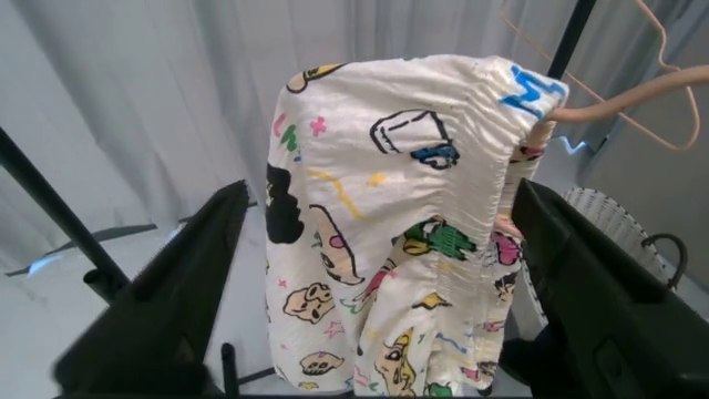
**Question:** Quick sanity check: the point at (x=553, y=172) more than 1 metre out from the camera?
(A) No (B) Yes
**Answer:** (B)

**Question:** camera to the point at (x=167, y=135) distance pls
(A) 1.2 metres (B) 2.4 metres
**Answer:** (A)

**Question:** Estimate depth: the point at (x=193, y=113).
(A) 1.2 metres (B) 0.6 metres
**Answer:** (A)

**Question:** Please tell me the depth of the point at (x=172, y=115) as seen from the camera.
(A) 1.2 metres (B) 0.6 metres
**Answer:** (A)

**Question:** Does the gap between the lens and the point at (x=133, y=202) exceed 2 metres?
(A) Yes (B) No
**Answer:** (B)

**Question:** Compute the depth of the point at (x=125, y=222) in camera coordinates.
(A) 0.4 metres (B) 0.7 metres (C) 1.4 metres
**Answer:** (C)

